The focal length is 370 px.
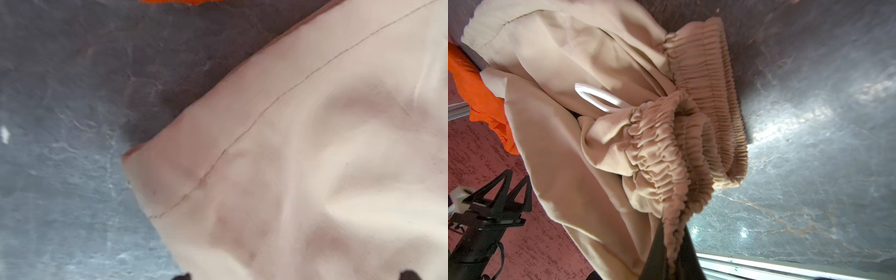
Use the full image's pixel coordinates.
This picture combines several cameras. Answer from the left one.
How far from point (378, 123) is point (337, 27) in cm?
4.9

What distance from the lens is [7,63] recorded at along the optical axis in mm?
148

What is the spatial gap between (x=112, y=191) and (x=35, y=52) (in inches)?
2.27

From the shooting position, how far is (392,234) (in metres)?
0.185

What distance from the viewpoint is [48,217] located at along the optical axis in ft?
0.530

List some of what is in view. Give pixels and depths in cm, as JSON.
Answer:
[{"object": "beige shorts", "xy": [398, 156], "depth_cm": 17.5}]

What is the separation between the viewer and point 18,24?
146 millimetres

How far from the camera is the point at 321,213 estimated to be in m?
0.173

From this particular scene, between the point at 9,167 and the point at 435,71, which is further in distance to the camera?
the point at 435,71

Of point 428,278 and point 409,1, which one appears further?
point 428,278

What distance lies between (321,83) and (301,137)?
0.025 metres

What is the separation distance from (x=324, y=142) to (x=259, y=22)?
6.0cm

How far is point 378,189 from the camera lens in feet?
0.572

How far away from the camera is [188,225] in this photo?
0.147 meters

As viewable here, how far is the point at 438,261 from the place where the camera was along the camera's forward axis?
19.3 cm

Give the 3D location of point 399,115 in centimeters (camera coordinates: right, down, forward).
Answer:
(8.9, -1.1, 17.5)

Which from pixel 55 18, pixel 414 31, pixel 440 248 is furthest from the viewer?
pixel 440 248

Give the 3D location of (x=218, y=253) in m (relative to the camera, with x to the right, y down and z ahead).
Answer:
(0.000, 0.039, 0.150)
